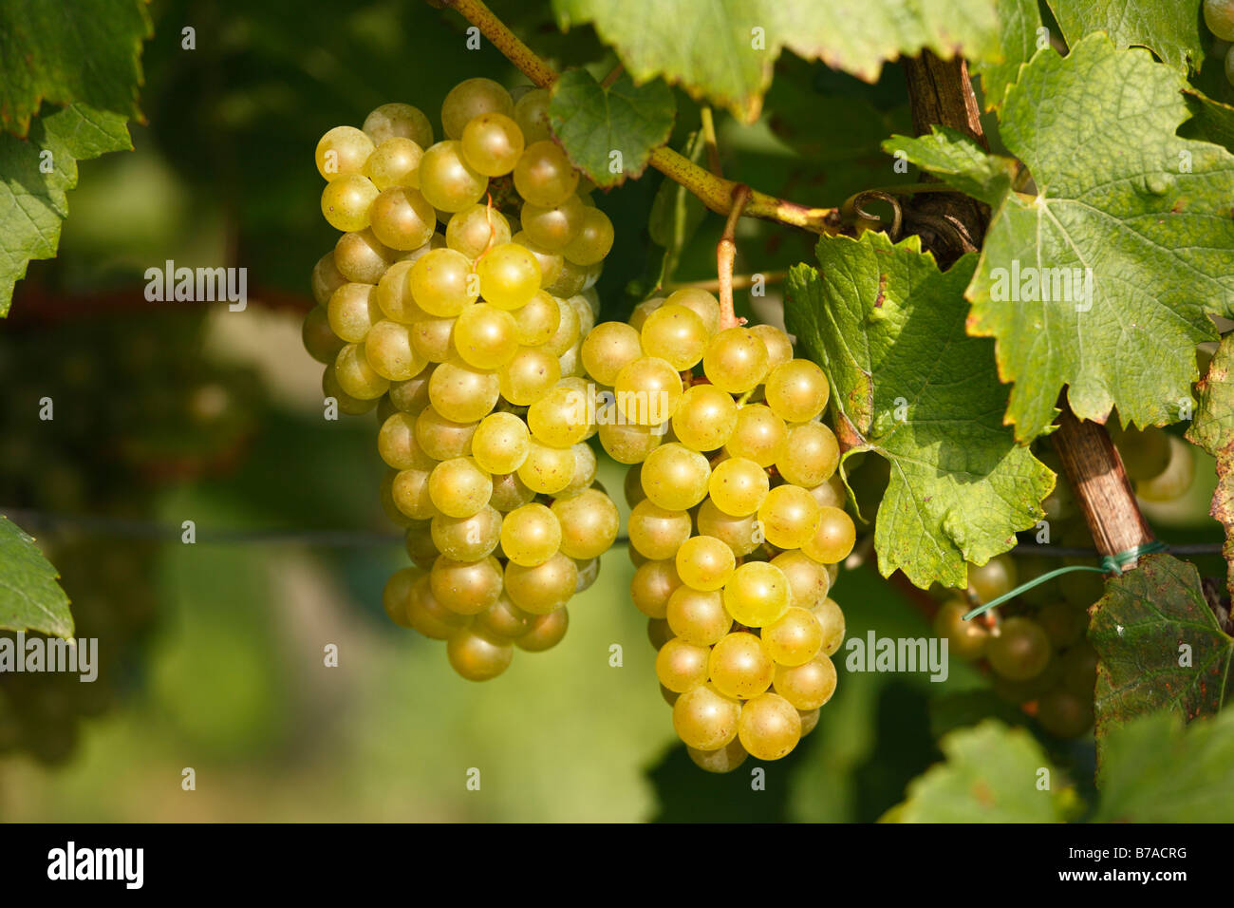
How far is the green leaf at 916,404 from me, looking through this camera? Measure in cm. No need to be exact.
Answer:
34 cm
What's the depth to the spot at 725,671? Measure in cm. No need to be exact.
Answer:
33 cm
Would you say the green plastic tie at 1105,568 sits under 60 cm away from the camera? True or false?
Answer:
true
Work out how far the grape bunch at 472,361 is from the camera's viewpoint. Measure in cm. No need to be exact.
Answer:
33 cm
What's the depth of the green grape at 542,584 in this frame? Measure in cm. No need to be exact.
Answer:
35 cm
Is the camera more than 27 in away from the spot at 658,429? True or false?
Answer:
false
